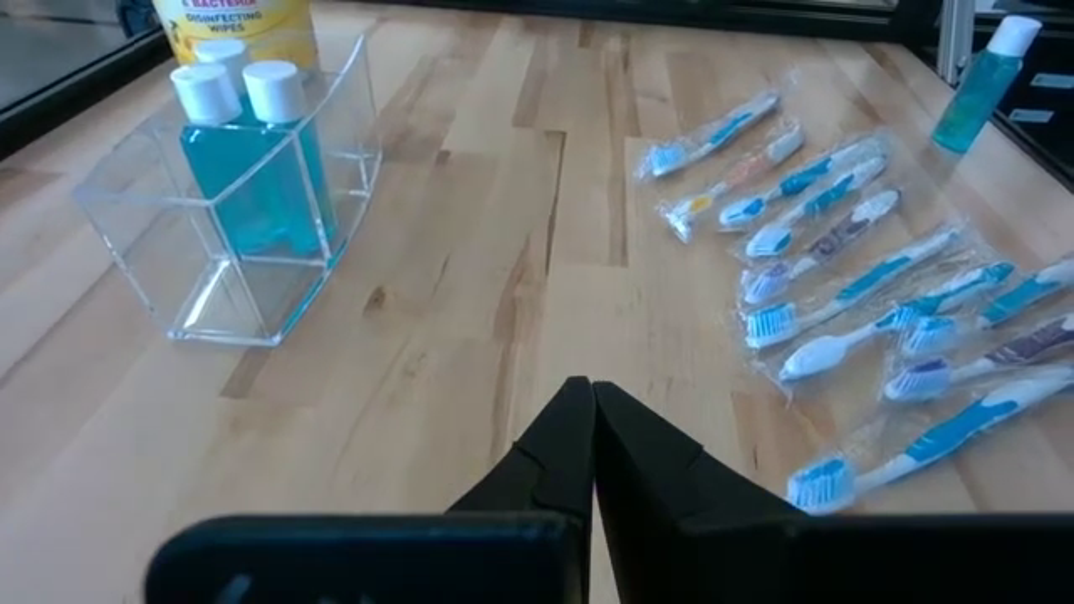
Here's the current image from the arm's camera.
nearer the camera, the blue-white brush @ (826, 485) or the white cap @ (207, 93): The blue-white brush.
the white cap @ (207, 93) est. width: 2.3 cm.
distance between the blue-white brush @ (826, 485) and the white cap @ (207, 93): 30.0 cm.
